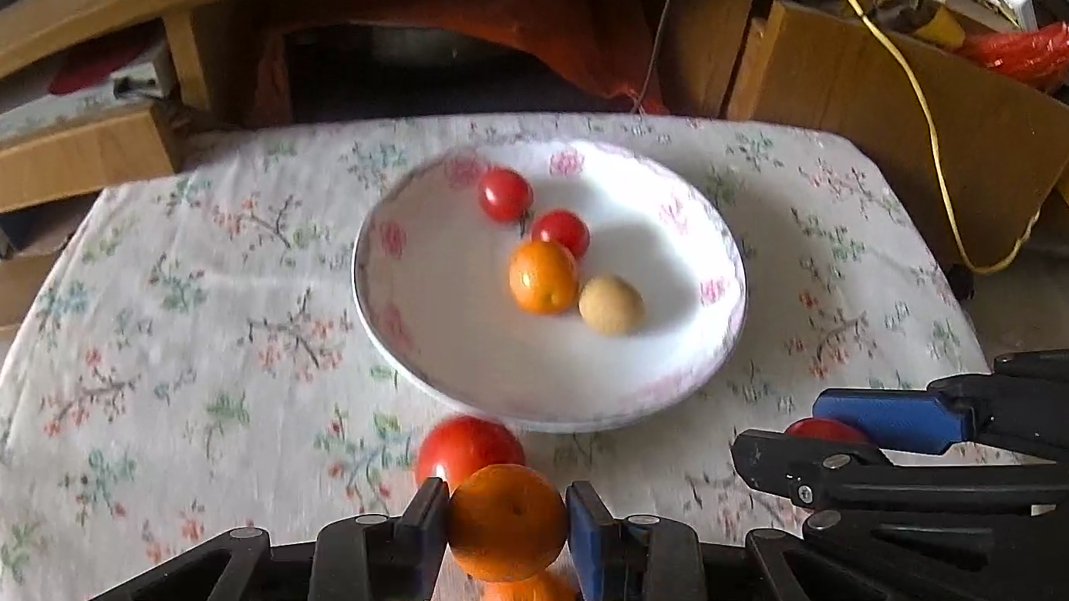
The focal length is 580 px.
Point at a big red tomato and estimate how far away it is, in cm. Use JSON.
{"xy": [471, 444], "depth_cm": 20.4}
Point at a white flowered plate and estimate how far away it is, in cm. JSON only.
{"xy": [436, 335], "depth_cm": 26.0}
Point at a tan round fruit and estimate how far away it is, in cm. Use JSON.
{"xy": [612, 304], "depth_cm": 25.3}
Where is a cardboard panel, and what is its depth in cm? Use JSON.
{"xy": [899, 96], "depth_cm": 34.6}
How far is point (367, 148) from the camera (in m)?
0.360
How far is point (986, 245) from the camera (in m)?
0.468
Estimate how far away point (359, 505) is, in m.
0.227
